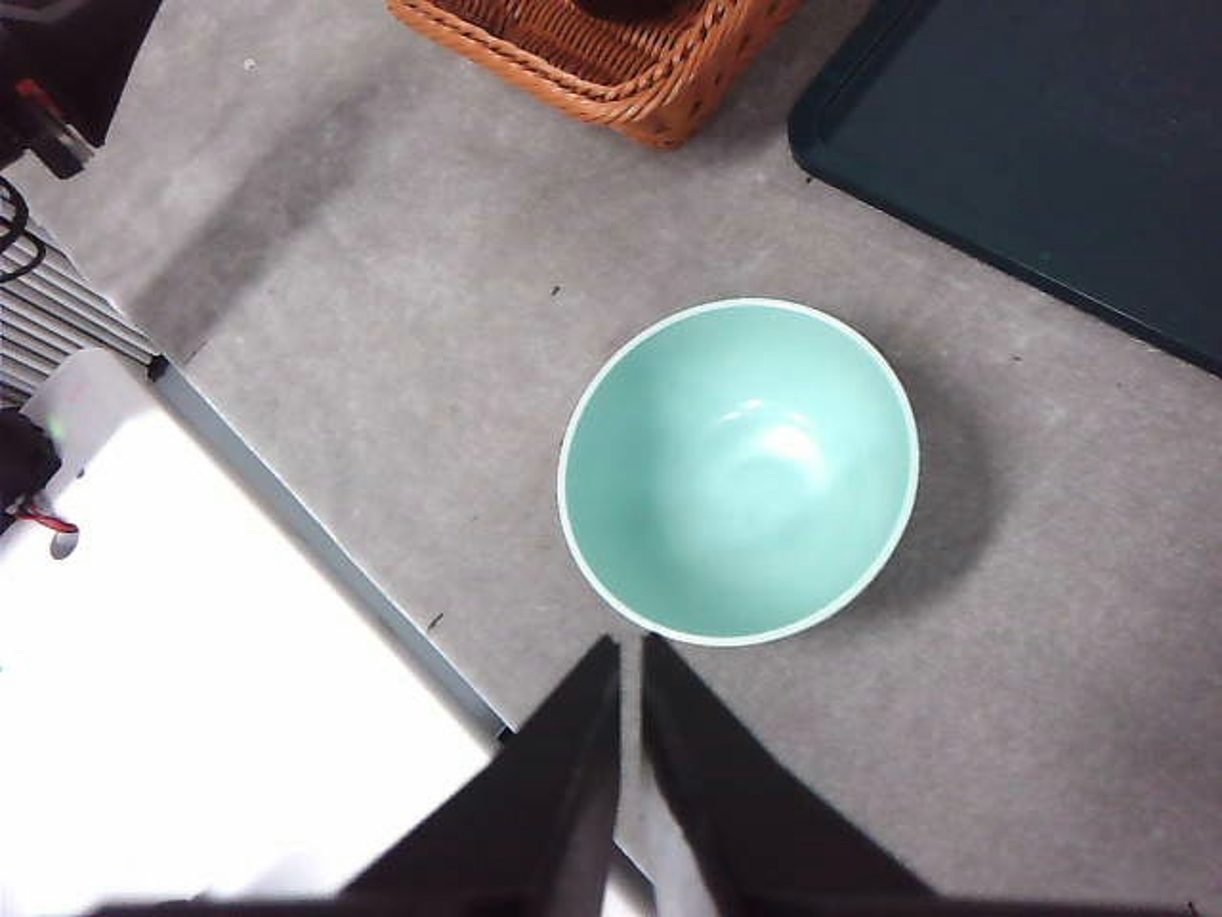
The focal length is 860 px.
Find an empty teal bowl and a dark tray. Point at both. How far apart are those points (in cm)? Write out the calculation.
Empty teal bowl: at (737, 470), depth: about 33.0 cm
Dark tray: at (1043, 144), depth: about 33.6 cm
Gap across the image: about 17.4 cm
Depth gap = 33.6 - 33.0 = 0.6 cm
Distance = sqrt(gap across the image^2 + depth gap^2) = sqrt(17.4^2 + 0.6^2) = 17.4 cm
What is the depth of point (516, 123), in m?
0.443
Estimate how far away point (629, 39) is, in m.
0.426
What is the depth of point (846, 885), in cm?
6.7
